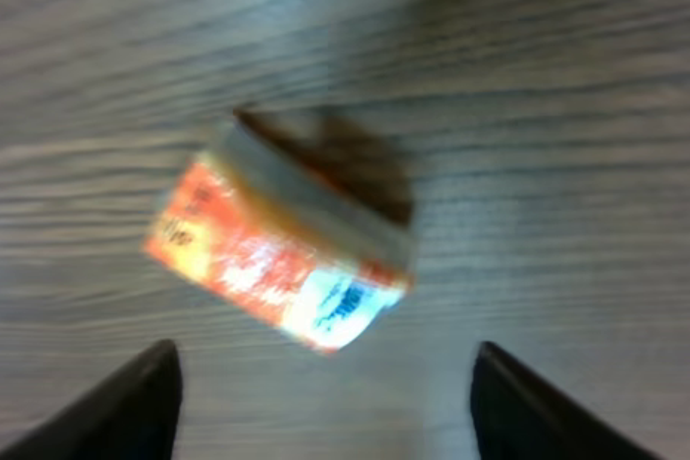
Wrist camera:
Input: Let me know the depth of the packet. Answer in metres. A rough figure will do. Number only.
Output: 0.14
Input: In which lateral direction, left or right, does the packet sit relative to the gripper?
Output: left
